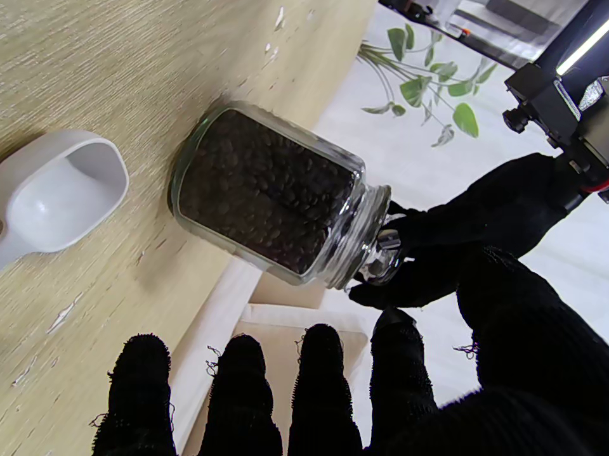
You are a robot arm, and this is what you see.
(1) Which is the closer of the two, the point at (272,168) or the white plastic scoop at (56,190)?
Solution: The white plastic scoop at (56,190) sits closer.
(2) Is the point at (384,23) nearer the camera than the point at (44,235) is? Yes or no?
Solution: No
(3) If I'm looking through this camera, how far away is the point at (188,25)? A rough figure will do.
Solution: Approximately 18 cm.
